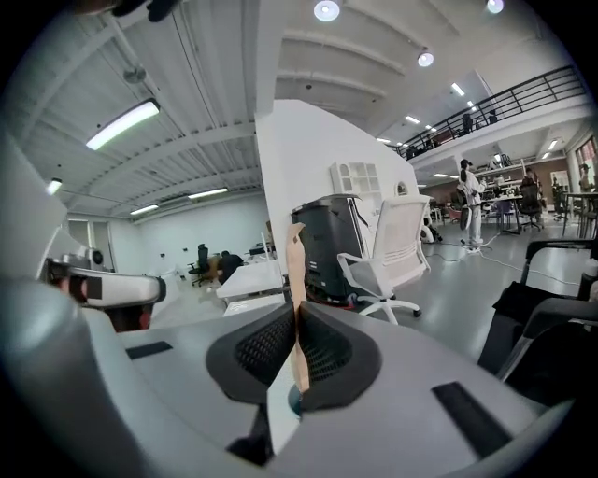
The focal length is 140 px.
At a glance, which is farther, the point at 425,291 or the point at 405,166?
the point at 405,166

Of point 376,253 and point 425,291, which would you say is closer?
point 376,253

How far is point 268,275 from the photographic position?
1093 mm

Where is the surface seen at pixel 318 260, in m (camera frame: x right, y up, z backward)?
(0.169, -0.231, -1.284)

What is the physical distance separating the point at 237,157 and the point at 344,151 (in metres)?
2.275

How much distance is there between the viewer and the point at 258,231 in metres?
4.551

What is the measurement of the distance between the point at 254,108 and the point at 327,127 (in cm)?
175.4

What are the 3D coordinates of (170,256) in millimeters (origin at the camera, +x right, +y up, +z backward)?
(-4375, -724, -3795)

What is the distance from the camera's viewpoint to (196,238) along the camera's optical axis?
4.072m

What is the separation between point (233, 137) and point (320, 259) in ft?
7.044

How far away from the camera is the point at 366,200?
2538 mm

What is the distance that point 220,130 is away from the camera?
1.722 metres

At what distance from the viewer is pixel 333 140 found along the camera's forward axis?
255.7cm

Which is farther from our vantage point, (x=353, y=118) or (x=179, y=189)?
(x=353, y=118)

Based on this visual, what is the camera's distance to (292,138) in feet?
7.577

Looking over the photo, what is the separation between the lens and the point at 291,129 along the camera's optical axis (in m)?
2.300

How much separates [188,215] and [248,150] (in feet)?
10.451

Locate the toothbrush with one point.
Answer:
(295, 266)
